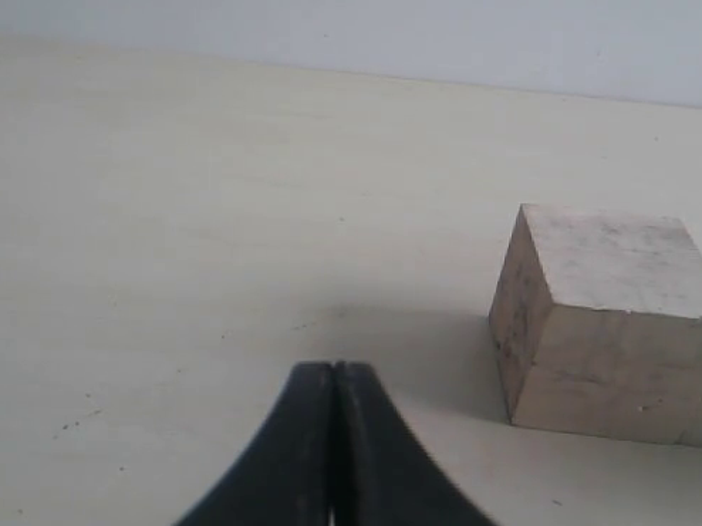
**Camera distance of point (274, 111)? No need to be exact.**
About 58 cm.

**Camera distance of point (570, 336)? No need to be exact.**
About 30 cm.

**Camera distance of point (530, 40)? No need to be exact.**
About 63 cm.

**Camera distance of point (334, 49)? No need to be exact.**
About 65 cm.

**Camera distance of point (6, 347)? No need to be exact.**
About 35 cm.

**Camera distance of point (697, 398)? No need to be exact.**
About 32 cm.

